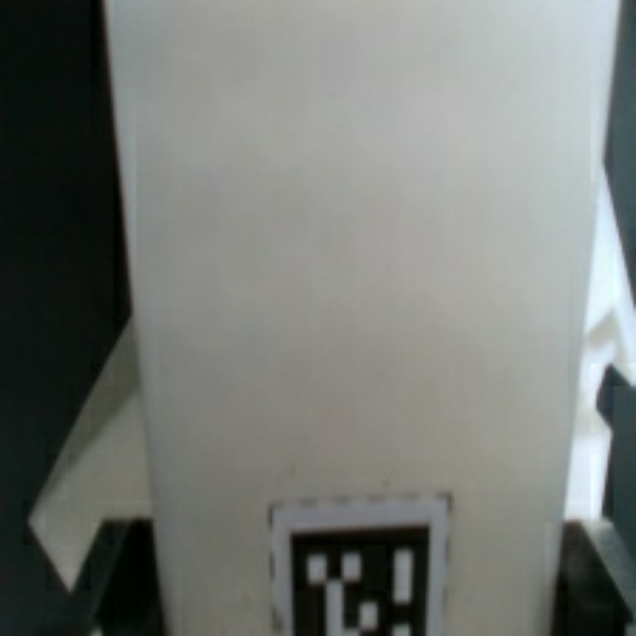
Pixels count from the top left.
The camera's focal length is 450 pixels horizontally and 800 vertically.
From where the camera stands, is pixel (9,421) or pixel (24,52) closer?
Pixel (24,52) is closer.
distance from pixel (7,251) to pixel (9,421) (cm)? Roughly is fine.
Roughly 5cm in a straight line.
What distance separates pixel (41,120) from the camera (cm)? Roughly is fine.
Close to 21cm.
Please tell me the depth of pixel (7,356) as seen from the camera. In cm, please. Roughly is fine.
It's roughly 23cm from the lens.
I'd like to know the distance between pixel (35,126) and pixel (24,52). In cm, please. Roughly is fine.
I get 2cm.
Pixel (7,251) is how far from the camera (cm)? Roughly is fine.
Around 22cm.
